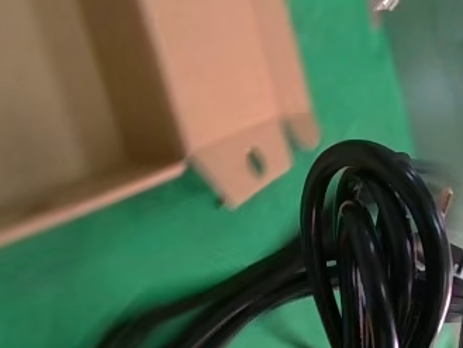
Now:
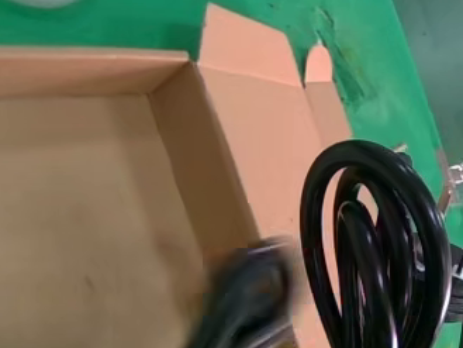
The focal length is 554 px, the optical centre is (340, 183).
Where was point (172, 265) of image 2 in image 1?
[41, 14]
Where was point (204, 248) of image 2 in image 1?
[80, 4]
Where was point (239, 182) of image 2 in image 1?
out of view
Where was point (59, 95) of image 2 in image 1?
out of view
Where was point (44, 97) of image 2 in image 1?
out of view
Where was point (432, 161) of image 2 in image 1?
out of view
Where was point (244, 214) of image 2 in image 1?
out of view
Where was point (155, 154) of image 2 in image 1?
out of view
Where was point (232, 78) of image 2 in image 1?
out of view
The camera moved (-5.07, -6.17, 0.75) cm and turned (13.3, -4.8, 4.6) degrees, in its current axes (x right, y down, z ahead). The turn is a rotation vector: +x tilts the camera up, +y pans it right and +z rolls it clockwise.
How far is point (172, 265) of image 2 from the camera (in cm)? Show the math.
Match in image 1: (41, 14)
Lens distortion: too large to triangulate
Depth ≈ 35.9 cm
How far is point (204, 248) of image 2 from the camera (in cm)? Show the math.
Match in image 1: (80, 4)
Lens distortion: small
With the camera's turn undone = (80, 4) rotated by (-13.3, 4.8, -4.6) degrees = (136, 160)
Parallax in y = 160 - 248 = -88 px
Pixels from centre = 160 - 183 = -23 px
Depth = (focal length · move down - pixels from centre · move ahead) / parallax = (554 · (-6.17) - (-23) · 0.75) / (-88) = (-3418.18 - (-17.25)) / (-88) = -3400.93 / (-88) = 38.6 cm
